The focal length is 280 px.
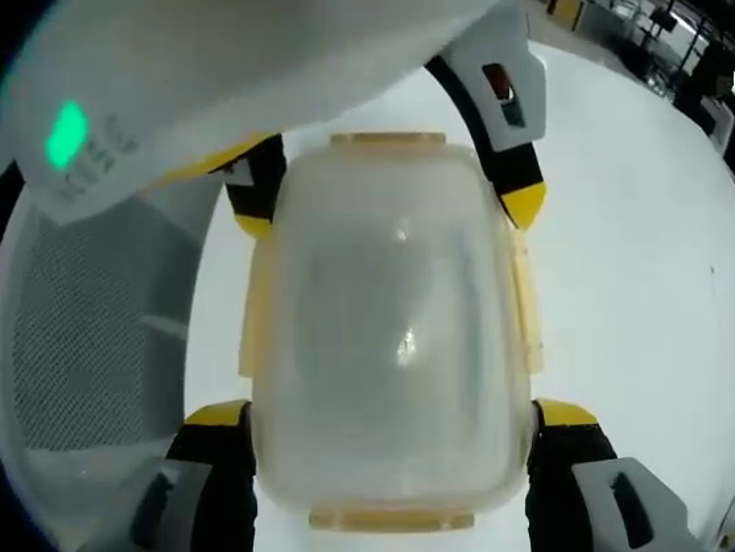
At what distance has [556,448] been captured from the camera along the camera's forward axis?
0.058 m

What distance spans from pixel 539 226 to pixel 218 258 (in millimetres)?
251

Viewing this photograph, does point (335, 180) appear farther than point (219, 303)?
No

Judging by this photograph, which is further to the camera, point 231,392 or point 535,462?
point 231,392

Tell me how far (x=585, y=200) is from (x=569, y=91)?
0.229 metres

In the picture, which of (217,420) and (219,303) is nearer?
(217,420)

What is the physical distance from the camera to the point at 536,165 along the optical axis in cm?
8.1

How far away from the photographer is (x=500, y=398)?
0.098 meters

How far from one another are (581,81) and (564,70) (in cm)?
3.5

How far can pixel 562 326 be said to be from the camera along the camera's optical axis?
6.16 inches

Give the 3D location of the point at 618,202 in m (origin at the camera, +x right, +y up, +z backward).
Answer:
(0.248, 0.073, -0.187)

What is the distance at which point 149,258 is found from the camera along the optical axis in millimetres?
456

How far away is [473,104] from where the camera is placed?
2.58 inches

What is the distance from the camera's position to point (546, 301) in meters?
0.164

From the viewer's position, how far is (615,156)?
8.23 inches

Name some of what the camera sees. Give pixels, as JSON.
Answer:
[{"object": "container", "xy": [385, 329]}]

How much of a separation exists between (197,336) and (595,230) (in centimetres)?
33.4

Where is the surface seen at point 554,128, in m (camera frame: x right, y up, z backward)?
(0.203, 0.163, -0.225)
